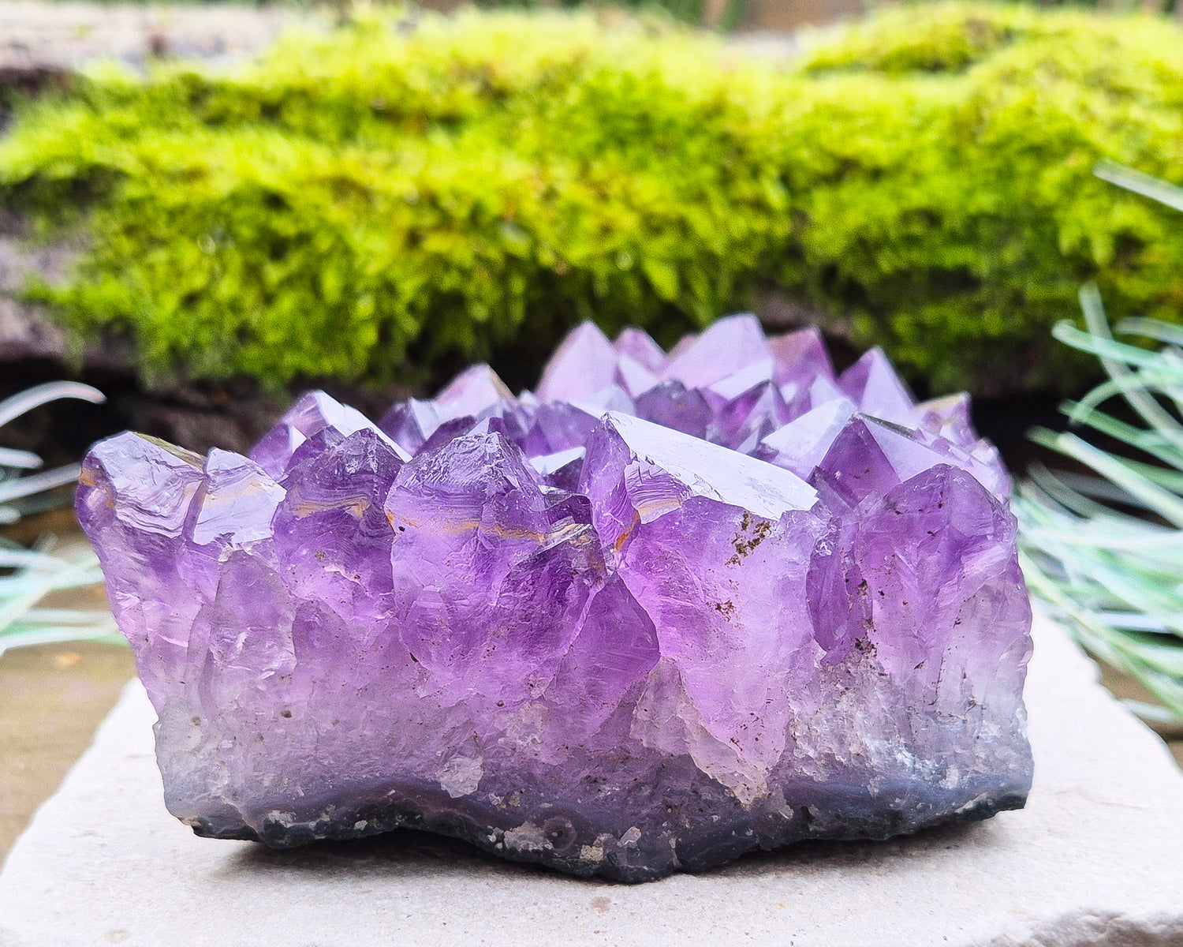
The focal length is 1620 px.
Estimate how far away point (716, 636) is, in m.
0.181
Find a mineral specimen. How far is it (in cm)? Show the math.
Location: (582, 608)
Edges: (121, 615), (1022, 600)
Span in the image = √((1022 - 121)² + (615 - 600)²) = 901 px
Physical span ≈ 10.5 cm
Distance from the camera = focal length × physical span / span in the image = 1620 × 10.5 / 901 = 18.9 cm
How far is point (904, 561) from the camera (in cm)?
18.9
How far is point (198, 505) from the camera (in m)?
0.188
